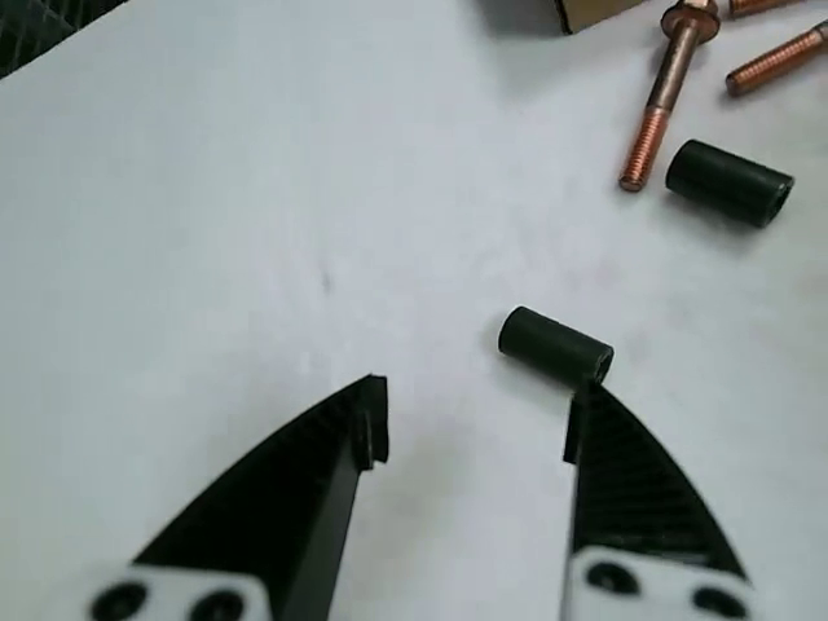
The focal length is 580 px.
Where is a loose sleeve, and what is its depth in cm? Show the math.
Position in the image: (556, 347)
Endpoints: (503, 327), (606, 374)
Span in the image = √((606 - 503)² + (374 - 327)²) = 113 px
True span ≈ 3.5 cm
Distance = focal length × true span / span in the image = 580 × 3.5 / 113 = 18.0 cm
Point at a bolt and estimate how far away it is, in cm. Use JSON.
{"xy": [666, 97], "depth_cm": 20.7}
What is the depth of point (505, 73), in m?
0.245
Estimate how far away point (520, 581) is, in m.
0.180
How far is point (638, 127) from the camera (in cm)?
21.3
